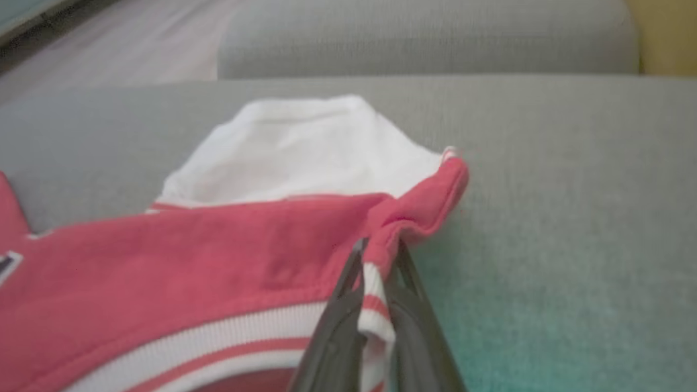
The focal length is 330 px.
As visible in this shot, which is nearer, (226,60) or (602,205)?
(602,205)

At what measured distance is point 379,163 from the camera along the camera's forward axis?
0.180m

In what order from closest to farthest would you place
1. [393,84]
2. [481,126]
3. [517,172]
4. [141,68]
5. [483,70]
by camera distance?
1. [517,172]
2. [481,126]
3. [393,84]
4. [483,70]
5. [141,68]

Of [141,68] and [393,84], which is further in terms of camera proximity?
[141,68]

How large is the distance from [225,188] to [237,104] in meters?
0.116

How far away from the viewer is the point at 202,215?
0.517ft

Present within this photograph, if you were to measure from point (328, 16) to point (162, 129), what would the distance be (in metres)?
0.281

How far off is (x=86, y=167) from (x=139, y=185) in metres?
0.068

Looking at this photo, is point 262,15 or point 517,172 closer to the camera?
point 517,172

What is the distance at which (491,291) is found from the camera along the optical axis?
0.388 ft

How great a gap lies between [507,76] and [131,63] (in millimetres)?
1691

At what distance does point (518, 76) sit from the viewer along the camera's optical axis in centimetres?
23.2

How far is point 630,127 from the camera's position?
16.9 cm

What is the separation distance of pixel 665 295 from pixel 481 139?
111 mm

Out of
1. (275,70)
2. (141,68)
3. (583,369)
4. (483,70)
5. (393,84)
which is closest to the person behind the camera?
(583,369)

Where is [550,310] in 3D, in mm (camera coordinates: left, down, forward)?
(-72, 41, 109)

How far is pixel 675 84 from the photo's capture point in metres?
0.196

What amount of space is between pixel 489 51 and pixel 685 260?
330 mm

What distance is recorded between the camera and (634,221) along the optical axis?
0.414 ft

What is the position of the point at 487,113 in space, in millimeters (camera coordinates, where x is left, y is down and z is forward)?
(-86, -51, 202)

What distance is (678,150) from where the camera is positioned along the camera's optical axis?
0.494 feet

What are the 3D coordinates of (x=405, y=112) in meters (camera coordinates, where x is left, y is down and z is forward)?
(-0.038, -0.055, 0.220)

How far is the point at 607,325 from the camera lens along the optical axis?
3.99 inches
